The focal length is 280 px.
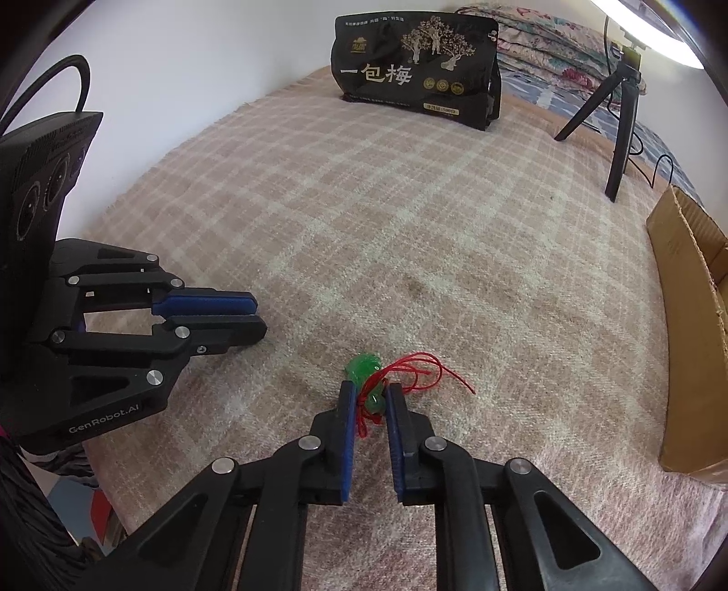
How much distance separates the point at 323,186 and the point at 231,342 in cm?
14.5

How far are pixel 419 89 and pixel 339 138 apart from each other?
0.445 ft

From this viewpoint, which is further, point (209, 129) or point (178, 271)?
point (209, 129)

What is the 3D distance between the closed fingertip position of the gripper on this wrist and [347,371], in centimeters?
1.4

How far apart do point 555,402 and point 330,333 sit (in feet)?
0.400

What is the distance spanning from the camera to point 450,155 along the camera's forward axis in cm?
22.2

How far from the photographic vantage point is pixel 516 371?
123 mm

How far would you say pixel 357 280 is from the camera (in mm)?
157

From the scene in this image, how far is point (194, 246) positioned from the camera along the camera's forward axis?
0.193 m

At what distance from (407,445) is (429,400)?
4.9 cm

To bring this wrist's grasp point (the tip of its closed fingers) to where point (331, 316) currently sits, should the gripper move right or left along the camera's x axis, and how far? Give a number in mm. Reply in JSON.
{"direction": "left", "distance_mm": 19}

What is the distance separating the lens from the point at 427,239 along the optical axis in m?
0.168

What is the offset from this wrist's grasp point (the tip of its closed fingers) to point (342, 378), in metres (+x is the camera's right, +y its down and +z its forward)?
(-0.012, -0.007, 0.002)

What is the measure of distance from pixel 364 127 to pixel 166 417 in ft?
1.067

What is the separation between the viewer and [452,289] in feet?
0.488

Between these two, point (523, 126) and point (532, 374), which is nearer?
point (532, 374)

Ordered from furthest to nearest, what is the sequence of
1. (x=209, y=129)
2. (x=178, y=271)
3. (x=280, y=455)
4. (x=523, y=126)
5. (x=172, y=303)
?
(x=209, y=129)
(x=523, y=126)
(x=178, y=271)
(x=172, y=303)
(x=280, y=455)

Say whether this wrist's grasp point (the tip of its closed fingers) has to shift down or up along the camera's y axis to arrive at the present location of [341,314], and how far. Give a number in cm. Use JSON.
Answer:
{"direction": "up", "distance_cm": 3.7}

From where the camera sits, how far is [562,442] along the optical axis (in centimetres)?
10.1

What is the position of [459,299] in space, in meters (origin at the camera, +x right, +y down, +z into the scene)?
(0.050, -0.009, 0.145)

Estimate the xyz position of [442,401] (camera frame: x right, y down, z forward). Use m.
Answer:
(0.035, 0.039, 0.120)

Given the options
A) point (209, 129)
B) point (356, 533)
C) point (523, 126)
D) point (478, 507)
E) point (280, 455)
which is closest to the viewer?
point (478, 507)

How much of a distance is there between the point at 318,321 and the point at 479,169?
19.1cm

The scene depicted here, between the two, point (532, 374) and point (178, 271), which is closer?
point (532, 374)

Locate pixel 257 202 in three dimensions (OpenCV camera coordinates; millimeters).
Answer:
(-90, -94, 207)

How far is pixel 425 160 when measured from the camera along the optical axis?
0.218 m

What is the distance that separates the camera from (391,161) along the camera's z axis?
0.220m
